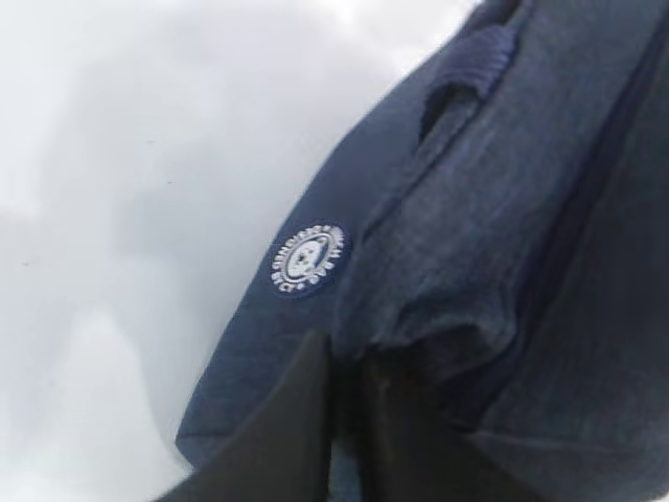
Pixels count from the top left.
(1) depth of the spot at pixel (x=310, y=416)
[A] 13.3 centimeters
[B] 35.9 centimeters
[C] 8.1 centimeters
[D] 21.9 centimeters
Solution: [C]
(2) When you look at this picture and think about how far things are from the camera, which would you say is nearer, the spot at pixel (x=236, y=475) or the spot at pixel (x=340, y=343)?
[A] the spot at pixel (x=236, y=475)
[B] the spot at pixel (x=340, y=343)
Solution: [A]
(3) Report the depth value at the spot at pixel (x=275, y=420).
[A] 11.5 centimeters
[B] 8.1 centimeters
Solution: [B]
(4) what is distance between the spot at pixel (x=310, y=416) and the spot at pixel (x=293, y=447)
Solution: 0.8 centimeters
(5) Using depth, how far is the spot at pixel (x=275, y=420) from the spot at pixel (x=340, y=343)?
[A] 1.4 centimeters
[B] 2.8 centimeters
Solution: [B]
(6) If you stretched a string from the spot at pixel (x=236, y=475) straight to the spot at pixel (x=259, y=423), how long would it be?
Solution: 1.4 centimeters
